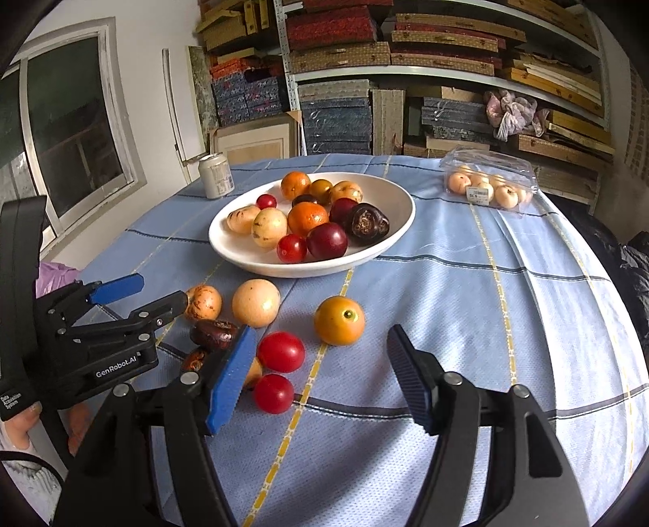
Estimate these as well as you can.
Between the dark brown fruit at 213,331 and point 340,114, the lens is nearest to the dark brown fruit at 213,331.
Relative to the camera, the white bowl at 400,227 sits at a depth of 243 mm.
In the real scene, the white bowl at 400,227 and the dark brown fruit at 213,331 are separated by 197 mm, point to point.
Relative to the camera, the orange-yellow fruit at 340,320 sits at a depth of 165 mm.
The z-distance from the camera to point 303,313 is 216 mm.
